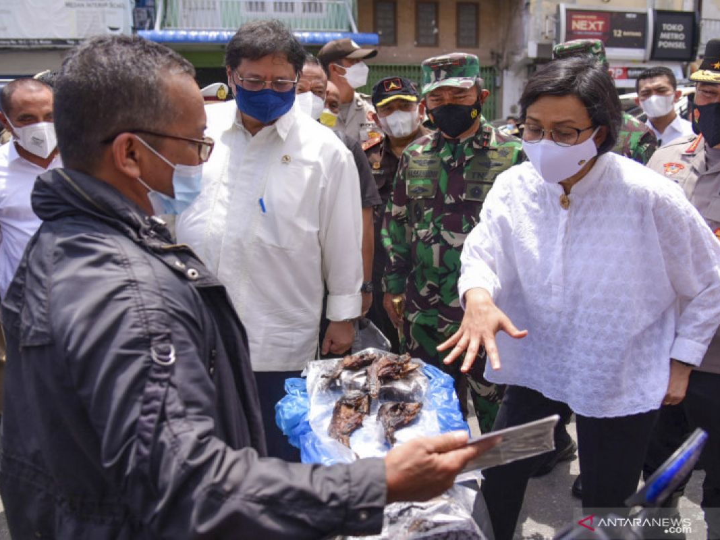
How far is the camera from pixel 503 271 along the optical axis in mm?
2397

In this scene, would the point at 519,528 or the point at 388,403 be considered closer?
the point at 388,403

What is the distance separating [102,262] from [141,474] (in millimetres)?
387

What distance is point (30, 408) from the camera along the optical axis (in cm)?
131

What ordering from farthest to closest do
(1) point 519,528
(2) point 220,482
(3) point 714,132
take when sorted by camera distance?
(1) point 519,528 > (3) point 714,132 > (2) point 220,482

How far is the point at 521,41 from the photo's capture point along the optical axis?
17.7 metres

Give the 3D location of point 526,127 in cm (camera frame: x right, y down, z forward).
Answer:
(58, -49, 234)

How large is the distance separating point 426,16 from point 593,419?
17.6 metres

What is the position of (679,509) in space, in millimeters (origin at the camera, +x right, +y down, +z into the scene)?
(1552, 1161, 3298)

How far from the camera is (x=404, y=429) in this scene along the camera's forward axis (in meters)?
2.30

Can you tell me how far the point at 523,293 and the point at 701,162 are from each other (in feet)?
3.60

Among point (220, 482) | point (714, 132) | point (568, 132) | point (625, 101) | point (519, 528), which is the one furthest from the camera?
point (625, 101)

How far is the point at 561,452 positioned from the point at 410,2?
16.5m

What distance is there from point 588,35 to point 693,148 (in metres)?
16.4

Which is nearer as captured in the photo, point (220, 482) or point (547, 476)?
point (220, 482)

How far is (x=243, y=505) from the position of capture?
1146 mm

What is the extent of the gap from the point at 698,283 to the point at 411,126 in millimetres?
2716

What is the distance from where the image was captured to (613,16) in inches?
708

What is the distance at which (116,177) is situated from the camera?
1.40 meters

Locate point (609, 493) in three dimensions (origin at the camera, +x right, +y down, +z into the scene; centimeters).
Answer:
(85, 76, 231)

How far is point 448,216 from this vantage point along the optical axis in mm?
3337

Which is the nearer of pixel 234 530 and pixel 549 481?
pixel 234 530

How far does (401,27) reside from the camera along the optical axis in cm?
1813
